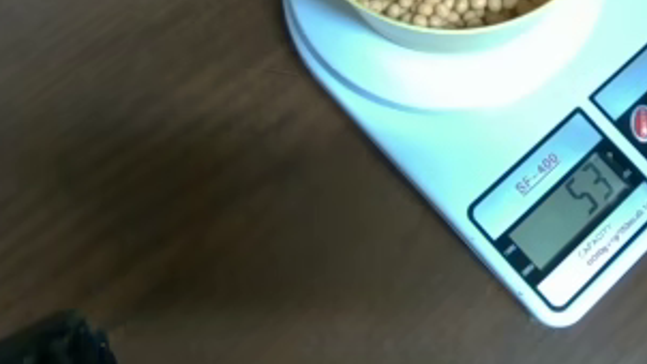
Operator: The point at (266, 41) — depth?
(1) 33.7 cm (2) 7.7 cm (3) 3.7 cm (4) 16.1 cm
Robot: (1)
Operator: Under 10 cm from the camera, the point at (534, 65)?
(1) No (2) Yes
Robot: (1)
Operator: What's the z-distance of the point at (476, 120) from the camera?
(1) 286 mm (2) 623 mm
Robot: (1)
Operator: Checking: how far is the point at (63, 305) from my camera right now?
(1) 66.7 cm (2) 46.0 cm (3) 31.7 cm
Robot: (3)
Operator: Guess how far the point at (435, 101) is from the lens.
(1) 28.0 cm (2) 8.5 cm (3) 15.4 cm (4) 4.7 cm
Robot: (1)
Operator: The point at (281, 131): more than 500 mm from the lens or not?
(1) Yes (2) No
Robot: (2)
